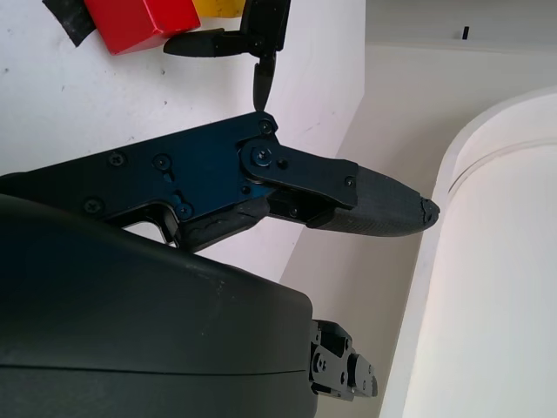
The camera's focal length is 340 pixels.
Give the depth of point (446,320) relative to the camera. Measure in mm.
~615 millimeters.
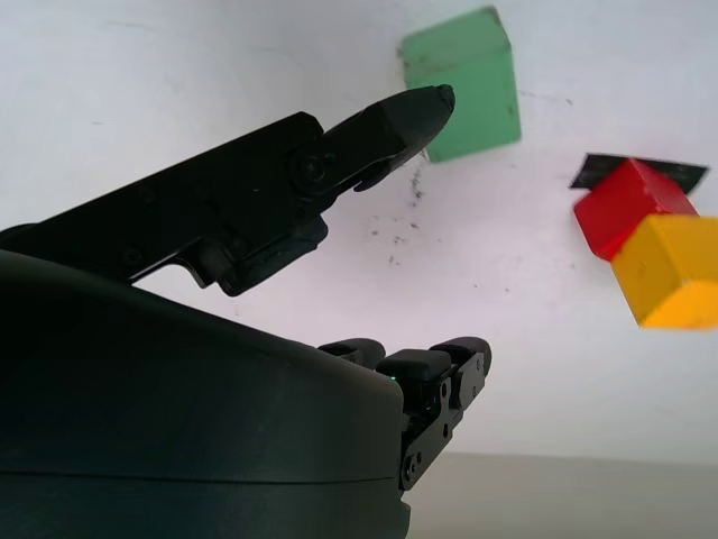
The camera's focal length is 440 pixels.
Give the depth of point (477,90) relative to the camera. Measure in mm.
~198 millimeters.
